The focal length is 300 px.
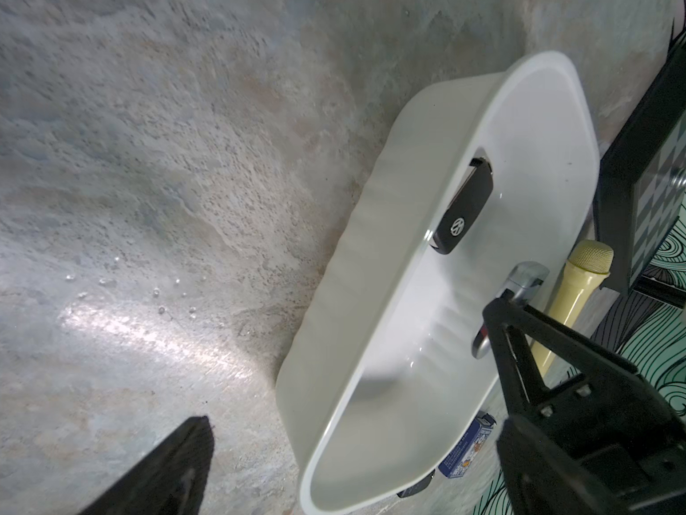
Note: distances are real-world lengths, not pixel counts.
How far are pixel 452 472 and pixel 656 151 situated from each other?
0.46 metres

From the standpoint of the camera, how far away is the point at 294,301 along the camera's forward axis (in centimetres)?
17.5

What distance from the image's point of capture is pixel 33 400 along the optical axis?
0.405 feet

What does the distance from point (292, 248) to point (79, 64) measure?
0.326 feet

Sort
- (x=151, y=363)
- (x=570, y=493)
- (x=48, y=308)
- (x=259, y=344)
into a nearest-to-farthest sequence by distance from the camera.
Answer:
(x=570, y=493) → (x=48, y=308) → (x=151, y=363) → (x=259, y=344)

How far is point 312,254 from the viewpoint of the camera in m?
0.17

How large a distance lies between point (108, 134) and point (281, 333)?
0.388ft

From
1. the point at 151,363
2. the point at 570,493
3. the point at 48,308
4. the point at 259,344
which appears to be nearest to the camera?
the point at 570,493

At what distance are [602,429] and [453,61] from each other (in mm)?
204

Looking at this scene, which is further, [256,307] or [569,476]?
[256,307]

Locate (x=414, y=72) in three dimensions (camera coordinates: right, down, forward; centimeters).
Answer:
(3.9, -9.4, 16.1)

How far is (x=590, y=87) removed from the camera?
0.27 meters

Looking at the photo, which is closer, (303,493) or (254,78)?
(254,78)

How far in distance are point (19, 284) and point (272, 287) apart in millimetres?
93

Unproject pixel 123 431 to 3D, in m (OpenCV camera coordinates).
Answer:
(-0.107, 0.080, 0.149)

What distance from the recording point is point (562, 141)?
6.68 inches

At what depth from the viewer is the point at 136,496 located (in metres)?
0.07

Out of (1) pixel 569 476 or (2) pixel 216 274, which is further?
(2) pixel 216 274

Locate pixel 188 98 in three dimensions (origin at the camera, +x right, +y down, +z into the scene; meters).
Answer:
(-0.057, -0.055, 0.113)

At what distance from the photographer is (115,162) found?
0.11 metres

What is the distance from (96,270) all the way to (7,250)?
0.077 ft

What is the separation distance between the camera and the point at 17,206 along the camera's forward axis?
100 mm

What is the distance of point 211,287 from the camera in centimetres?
14.5
